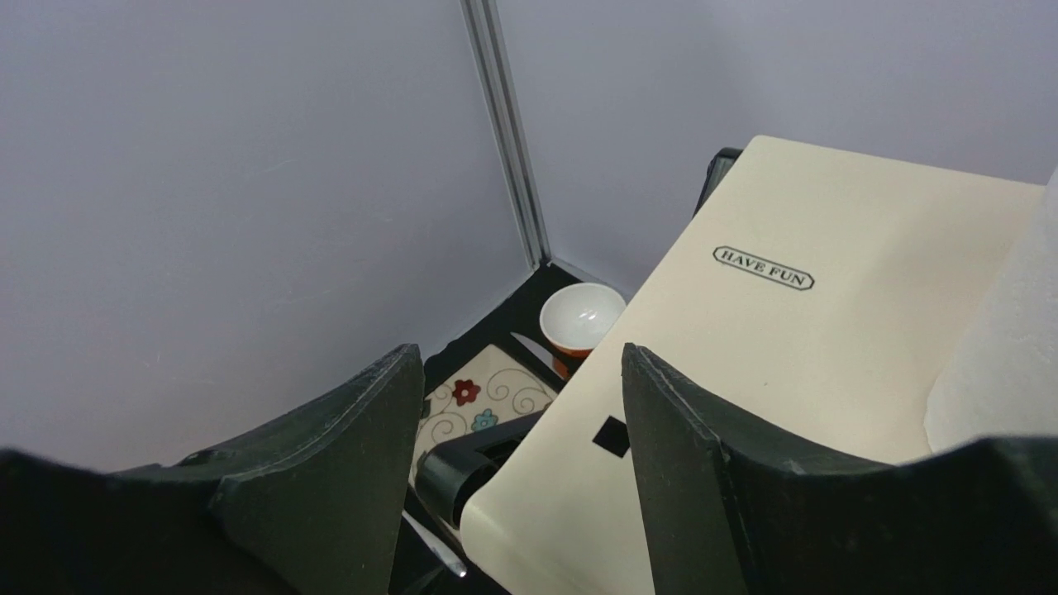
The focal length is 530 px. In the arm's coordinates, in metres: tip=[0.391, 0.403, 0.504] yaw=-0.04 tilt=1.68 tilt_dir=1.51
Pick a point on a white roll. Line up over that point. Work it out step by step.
White roll: pixel (1000, 359)
Spot straight below the gripper: (550, 450)
Offset right in the image ≈ 0.120 m
Offset up in the image ≈ -0.013 m (measured in the arm's xy plane; from this camera angle, the point appears above the landing spot)
Image right, in the arm's axes = (cos(yaw), sin(yaw)) = (cos(-0.04), sin(-0.04)) = (0.999, -0.040)
Image up, in the arm's axes = (-sin(yaw), cos(yaw)) = (0.040, 0.999)
Move = offset right × image right + offset up × image up = 0.120 × (0.999, -0.040) + (-0.013) × (0.040, 0.999) = (0.119, -0.018) m
Target = tip + move = (0.391, 0.403) + (0.119, -0.018) = (0.510, 0.385) m
Distance to move = √(0.119² + (-0.018)²) = 0.120 m
Lined up before moving (within 0.02 m)? 0.120 ≥ 0.02, so no
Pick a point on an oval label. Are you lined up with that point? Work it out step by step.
Oval label: pixel (763, 268)
Spot straight below the gripper: (550, 450)
Offset right in the image ≈ 0.094 m
Offset up in the image ≈ 0.073 m
Image right, in the arm's axes = (cos(yaw), sin(yaw)) = (cos(-0.04), sin(-0.04)) = (0.999, -0.040)
Image up, in the arm's axes = (-sin(yaw), cos(yaw)) = (0.040, 0.999)
Move = offset right × image right + offset up × image up = 0.094 × (0.999, -0.040) + 0.073 × (0.040, 0.999) = (0.097, 0.069) m
Target = tip + move = (0.391, 0.403) + (0.097, 0.069) = (0.488, 0.472) m
Distance to move = √(0.097² + 0.069²) = 0.119 m
Lined up (within 0.02 m)? 0.119 ≥ 0.02, so no
